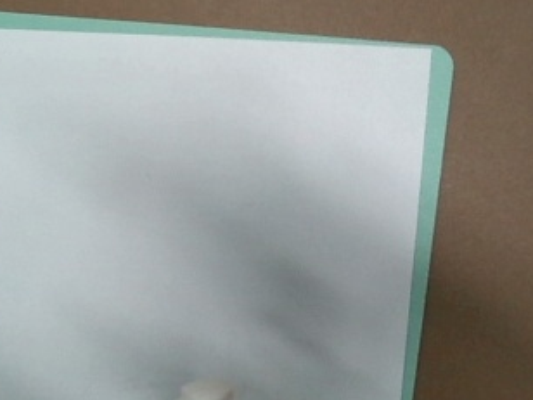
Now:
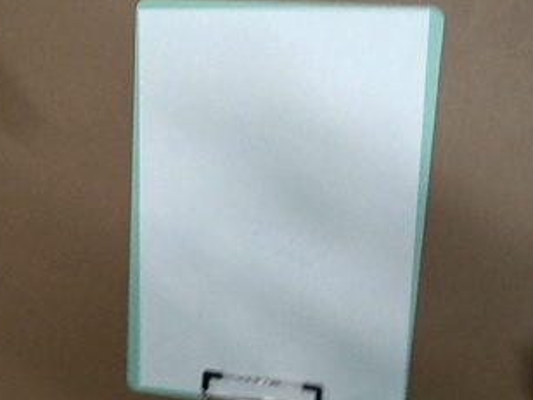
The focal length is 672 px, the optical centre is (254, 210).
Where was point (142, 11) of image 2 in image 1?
out of view
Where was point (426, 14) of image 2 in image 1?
[426, 55]
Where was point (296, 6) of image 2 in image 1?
[224, 33]
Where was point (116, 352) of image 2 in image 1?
out of view
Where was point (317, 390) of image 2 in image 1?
out of view
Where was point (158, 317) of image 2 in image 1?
out of view
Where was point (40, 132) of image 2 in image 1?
out of view
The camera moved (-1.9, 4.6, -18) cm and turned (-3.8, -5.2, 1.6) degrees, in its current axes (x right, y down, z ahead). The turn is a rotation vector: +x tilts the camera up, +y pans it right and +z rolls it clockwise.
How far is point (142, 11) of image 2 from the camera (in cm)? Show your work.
Same point in image 1: out of view, so can't triangulate
Estimated depth ≈ 49.9 cm
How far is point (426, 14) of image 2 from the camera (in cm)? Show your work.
Same point in image 1: (426, 55)
Lens distortion: small
Without the rotation = (426, 55) rotated by (3.8, 5.2, -1.6) degrees = (491, -4)
Parallax in x = 491 − 426 = 65 px
Pixels from centre = 491 − 254 = 237 px
Depth = (focal length × move right − pixels from centre × move ahead) ÷ parallax = (672 × (-1.9) − 237 × (-18)) ÷ 65 = (-1276.8 − (-4266)) ÷ 65 = 2989.2 ÷ 65 = 46.0 cm
